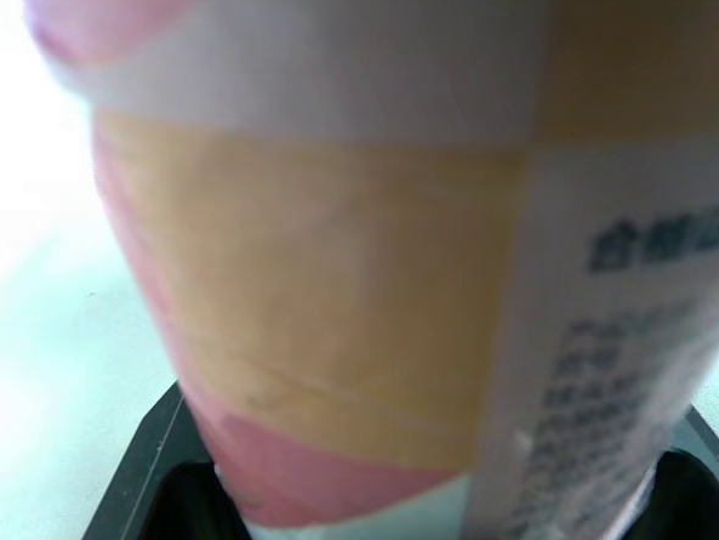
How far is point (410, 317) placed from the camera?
6.2 centimetres

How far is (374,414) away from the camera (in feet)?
0.22

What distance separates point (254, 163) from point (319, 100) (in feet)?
0.05

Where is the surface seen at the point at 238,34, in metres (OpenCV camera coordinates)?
(-0.017, -0.033, 0.066)

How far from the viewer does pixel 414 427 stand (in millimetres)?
67

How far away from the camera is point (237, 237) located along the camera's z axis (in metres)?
0.07

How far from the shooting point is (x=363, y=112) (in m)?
0.06

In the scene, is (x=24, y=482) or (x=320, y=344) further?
(x=24, y=482)

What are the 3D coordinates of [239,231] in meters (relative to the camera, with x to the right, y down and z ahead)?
(-0.018, -0.006, 0.074)

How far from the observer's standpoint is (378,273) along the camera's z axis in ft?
0.20

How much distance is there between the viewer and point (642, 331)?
0.210ft

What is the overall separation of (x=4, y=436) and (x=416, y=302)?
10.7 centimetres

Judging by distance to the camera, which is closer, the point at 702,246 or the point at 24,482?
the point at 702,246

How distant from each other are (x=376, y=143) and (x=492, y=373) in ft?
0.11

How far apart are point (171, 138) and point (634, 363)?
8.1 cm

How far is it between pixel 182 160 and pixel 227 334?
31 mm

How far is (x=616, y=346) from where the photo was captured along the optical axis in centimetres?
6.4

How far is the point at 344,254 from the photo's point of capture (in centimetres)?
6.4

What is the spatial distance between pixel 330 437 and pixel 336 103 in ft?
0.16

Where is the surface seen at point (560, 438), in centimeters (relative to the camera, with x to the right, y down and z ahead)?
(3.0, 2.5, 7.1)

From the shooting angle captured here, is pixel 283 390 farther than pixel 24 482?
No
